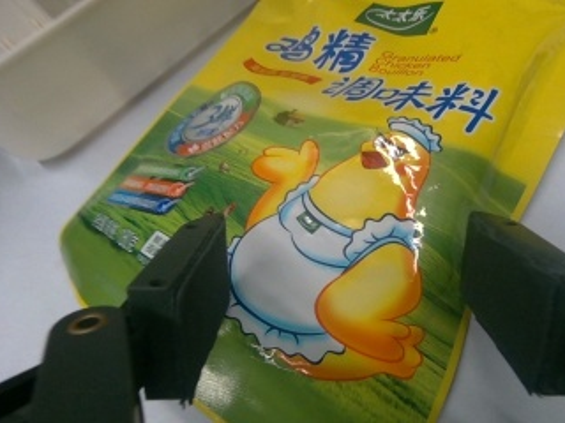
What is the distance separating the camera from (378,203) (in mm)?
105

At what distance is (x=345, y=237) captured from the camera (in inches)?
4.07

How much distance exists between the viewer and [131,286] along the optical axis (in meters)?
0.064

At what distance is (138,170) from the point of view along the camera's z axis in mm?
151

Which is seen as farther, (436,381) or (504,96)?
(504,96)

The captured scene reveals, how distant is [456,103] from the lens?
117 mm

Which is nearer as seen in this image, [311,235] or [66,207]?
[311,235]

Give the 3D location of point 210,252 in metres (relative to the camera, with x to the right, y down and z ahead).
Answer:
(-0.014, 0.008, 0.079)

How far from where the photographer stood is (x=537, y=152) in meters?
0.110

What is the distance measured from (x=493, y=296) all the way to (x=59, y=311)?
149 mm

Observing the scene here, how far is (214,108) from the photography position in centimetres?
15.8

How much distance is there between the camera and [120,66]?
0.189m

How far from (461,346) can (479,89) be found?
0.261 feet

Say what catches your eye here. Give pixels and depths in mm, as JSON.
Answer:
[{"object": "cartoon chicken", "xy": [354, 256], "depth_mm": 100}]

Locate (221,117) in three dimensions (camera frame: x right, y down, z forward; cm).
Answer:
(-2.3, -3.7, 15.1)

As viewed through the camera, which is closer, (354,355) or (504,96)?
(354,355)

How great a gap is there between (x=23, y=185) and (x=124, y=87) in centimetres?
7.1
